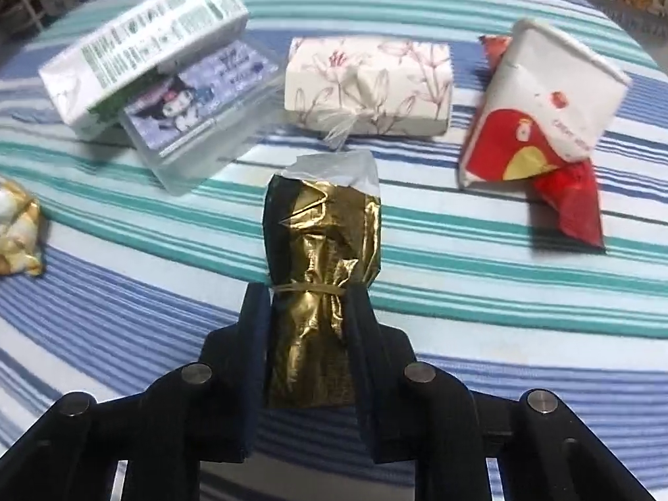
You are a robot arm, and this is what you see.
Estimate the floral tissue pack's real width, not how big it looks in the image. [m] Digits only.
0.05
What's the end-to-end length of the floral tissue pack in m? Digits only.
0.08
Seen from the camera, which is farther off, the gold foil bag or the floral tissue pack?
floral tissue pack
